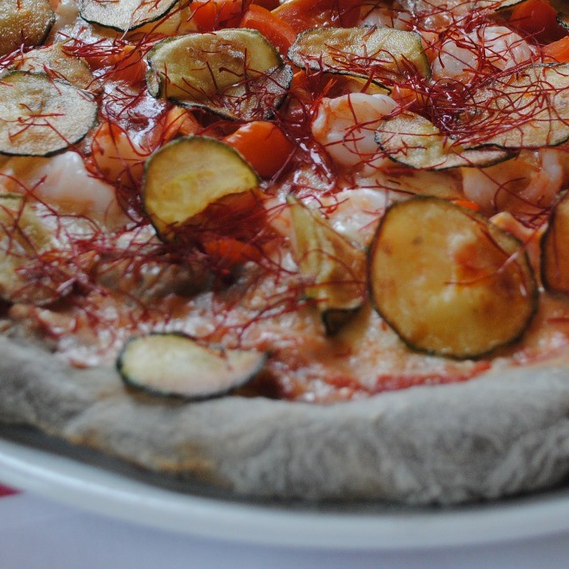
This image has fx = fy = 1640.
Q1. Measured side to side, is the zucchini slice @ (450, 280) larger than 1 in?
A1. yes

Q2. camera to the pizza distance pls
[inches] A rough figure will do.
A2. 18 in

